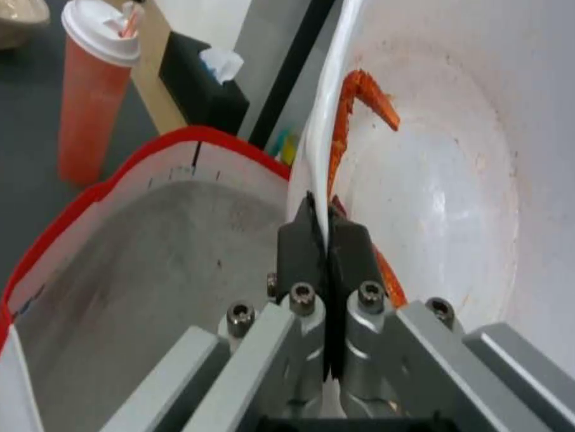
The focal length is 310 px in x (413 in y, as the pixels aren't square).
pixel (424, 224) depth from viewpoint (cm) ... 21.5
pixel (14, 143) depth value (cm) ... 46.4
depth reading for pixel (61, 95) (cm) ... 57.0
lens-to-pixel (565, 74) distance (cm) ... 17.5
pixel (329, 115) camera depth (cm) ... 12.3
